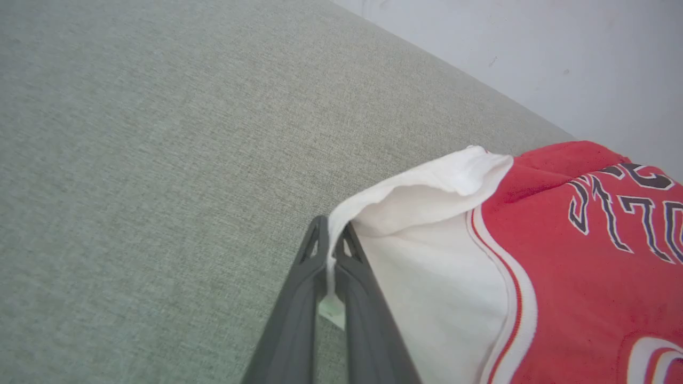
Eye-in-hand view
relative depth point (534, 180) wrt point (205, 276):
3.6 inches
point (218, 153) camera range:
5.8 inches
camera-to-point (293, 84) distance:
7.6 inches
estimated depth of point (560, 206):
7.9 inches
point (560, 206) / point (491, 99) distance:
6.9 inches
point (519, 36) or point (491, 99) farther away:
point (519, 36)
